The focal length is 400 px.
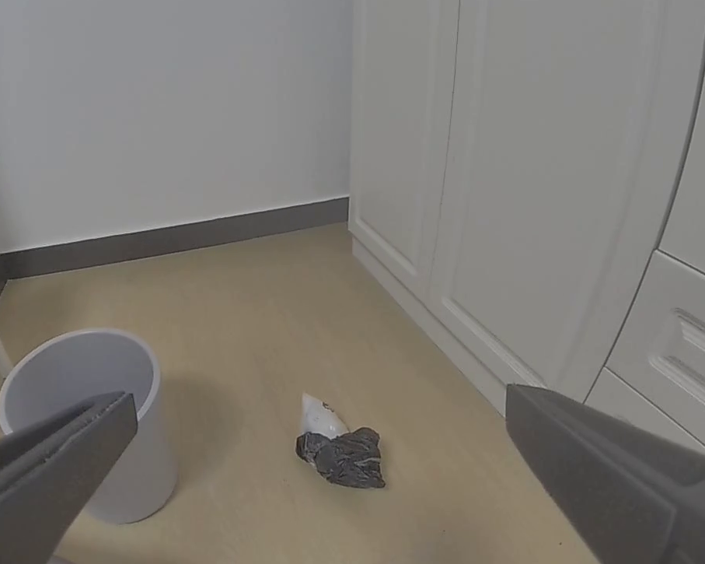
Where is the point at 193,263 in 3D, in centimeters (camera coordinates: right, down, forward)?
(-47.6, -4.5, 115.7)

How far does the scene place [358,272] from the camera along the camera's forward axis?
1170mm

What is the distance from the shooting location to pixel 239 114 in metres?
1.054

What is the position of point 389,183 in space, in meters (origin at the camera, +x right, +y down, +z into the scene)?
(0.090, -0.228, 0.923)

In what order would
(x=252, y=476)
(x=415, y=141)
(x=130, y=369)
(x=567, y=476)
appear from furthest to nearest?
(x=415, y=141), (x=252, y=476), (x=130, y=369), (x=567, y=476)

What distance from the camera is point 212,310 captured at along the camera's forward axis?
99.6 centimetres

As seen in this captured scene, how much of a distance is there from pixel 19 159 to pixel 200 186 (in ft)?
1.737

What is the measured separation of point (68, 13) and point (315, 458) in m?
1.127

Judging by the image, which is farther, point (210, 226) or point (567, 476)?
point (210, 226)

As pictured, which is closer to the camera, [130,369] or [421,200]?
[130,369]

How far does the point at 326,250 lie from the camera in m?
1.268

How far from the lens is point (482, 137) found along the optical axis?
0.620m

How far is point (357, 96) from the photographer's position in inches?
37.09

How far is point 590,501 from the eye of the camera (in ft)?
0.231

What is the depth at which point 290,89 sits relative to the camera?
3.535 ft

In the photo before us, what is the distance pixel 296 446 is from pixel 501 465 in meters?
0.359

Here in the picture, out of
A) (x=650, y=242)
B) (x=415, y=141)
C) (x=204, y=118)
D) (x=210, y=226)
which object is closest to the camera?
(x=650, y=242)

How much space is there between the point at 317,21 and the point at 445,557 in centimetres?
125.7

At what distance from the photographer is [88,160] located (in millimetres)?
927

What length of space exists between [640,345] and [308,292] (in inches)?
30.89

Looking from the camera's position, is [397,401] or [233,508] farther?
[397,401]

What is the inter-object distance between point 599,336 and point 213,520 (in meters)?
0.623

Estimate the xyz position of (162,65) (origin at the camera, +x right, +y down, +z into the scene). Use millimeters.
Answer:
(-499, -553, 882)
